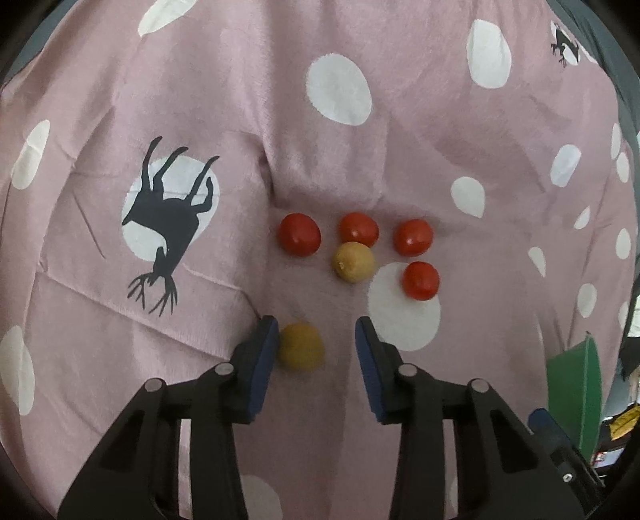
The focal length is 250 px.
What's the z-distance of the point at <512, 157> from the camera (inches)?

I'd estimate 8.1 inches.

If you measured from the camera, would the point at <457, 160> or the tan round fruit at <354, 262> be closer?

The nearer one is the tan round fruit at <354, 262>.

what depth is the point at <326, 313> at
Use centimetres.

15.4 centimetres.

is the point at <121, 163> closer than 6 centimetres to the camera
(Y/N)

N

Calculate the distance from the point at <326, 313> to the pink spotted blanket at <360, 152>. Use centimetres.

approx 12.2 centimetres

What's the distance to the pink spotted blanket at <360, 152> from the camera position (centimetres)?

17.5 centimetres.

